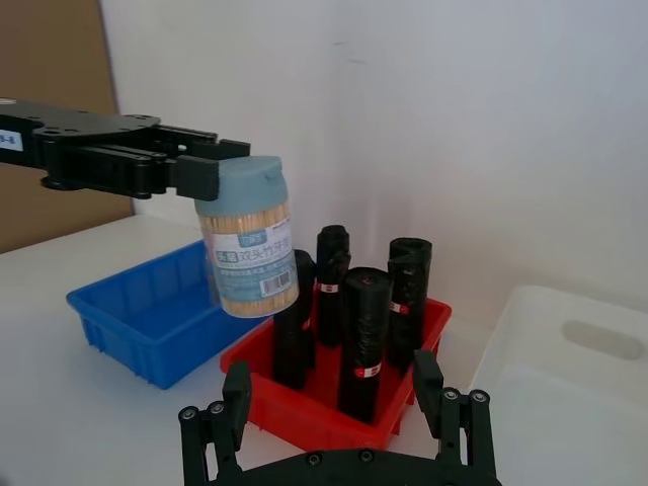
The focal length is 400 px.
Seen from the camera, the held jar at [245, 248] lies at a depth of 20.1 centimeters.
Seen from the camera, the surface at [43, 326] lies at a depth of 54.0 centimeters.
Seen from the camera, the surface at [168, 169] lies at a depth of 18.3 centimeters.
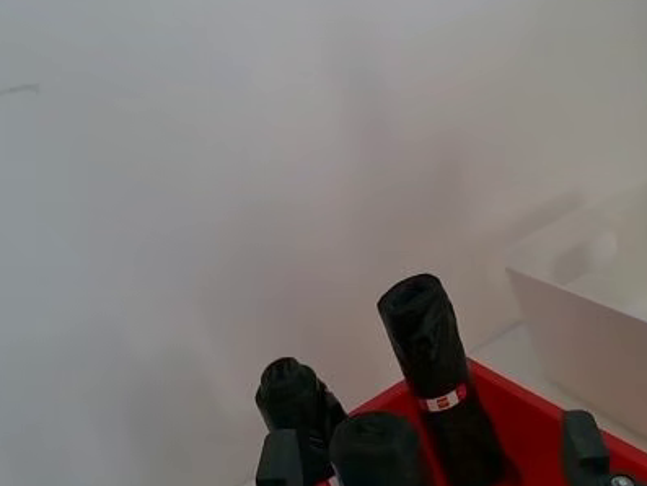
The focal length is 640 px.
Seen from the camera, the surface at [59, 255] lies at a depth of 46.7 centimeters.
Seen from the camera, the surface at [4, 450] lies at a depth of 47.6 centimeters.
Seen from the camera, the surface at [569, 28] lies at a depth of 59.1 centimeters.
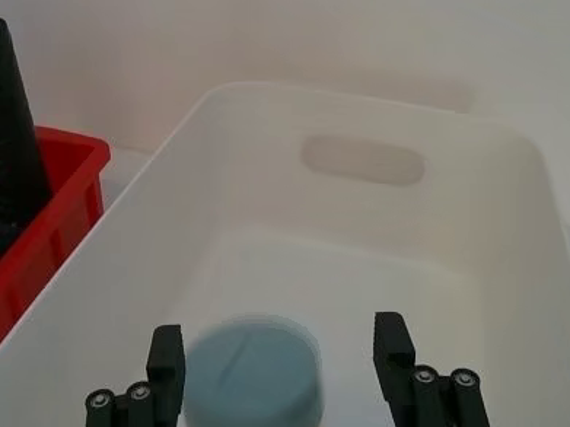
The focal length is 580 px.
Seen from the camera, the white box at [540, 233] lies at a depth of 28.5 centimeters.
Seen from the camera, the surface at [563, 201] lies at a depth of 43.5 centimeters.
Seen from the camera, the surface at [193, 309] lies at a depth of 35.2 centimeters.
